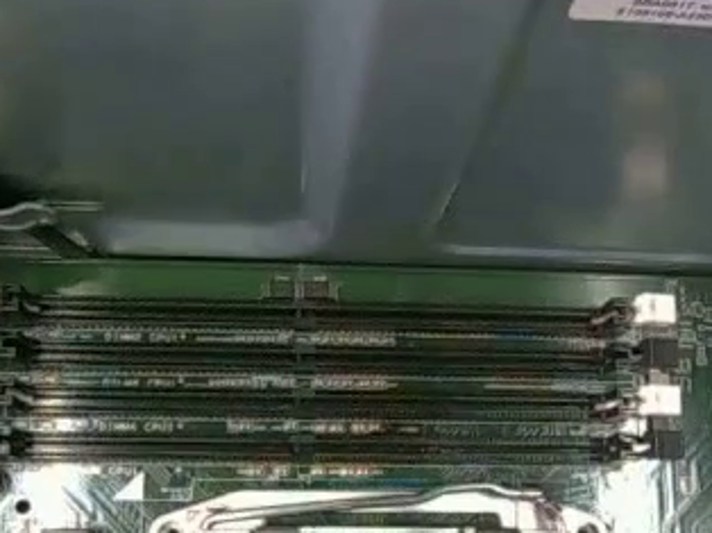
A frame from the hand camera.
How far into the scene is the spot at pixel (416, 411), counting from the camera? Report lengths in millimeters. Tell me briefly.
Looking through the camera, the spot at pixel (416, 411) is about 208 millimeters away.
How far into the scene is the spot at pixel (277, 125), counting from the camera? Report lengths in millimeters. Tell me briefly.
Looking through the camera, the spot at pixel (277, 125) is about 161 millimeters away.
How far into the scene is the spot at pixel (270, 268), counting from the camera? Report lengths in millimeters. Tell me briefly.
Looking through the camera, the spot at pixel (270, 268) is about 216 millimeters away.
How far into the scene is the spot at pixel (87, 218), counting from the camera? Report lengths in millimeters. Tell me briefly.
Looking through the camera, the spot at pixel (87, 218) is about 206 millimeters away.
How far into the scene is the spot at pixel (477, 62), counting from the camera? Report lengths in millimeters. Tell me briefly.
Looking through the camera, the spot at pixel (477, 62) is about 134 millimeters away.
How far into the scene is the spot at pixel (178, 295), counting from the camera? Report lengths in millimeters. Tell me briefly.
Looking through the camera, the spot at pixel (178, 295) is about 213 millimeters away.
